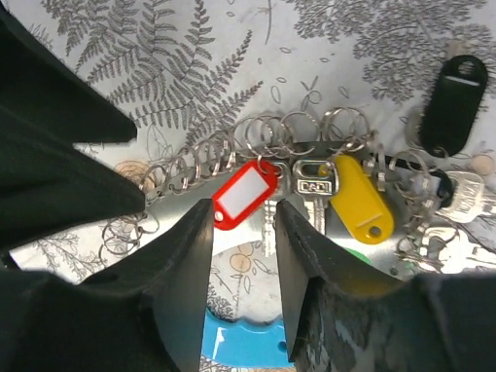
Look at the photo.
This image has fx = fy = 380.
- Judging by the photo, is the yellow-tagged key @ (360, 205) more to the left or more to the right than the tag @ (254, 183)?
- Right
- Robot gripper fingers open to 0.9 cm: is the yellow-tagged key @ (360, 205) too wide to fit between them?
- Yes
